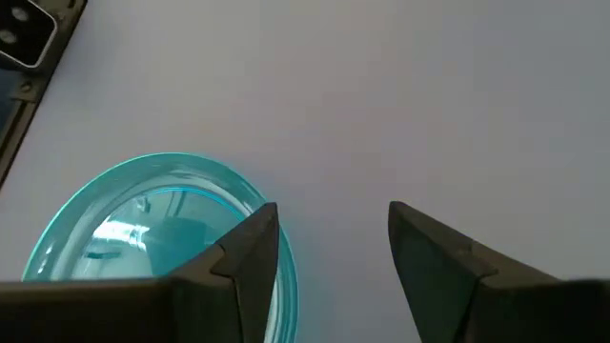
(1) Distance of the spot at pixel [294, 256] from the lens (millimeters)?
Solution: ~166 millimeters
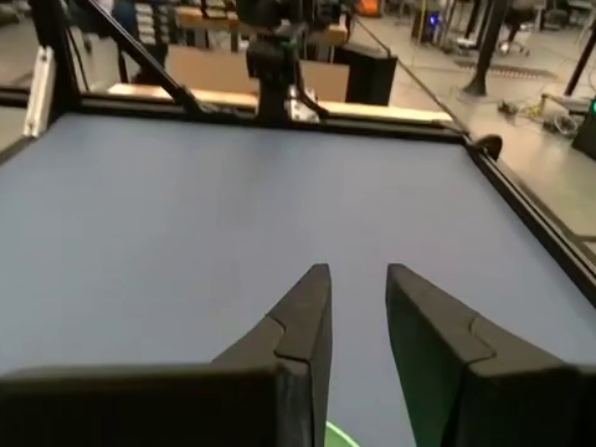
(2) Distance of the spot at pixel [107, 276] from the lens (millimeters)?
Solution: ~396 millimeters
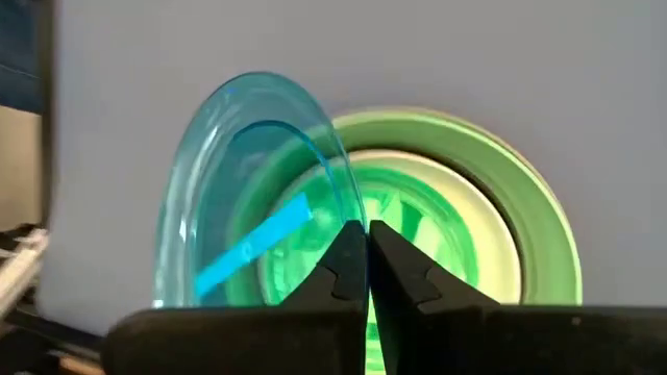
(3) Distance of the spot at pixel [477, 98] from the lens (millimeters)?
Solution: ~251 millimeters
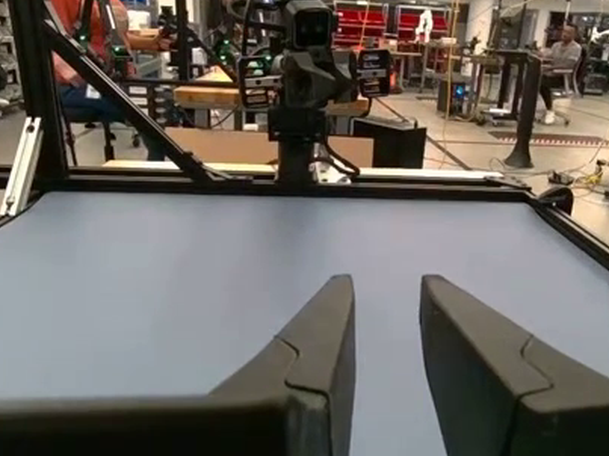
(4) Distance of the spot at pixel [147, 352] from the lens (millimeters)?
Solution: ~383 millimeters
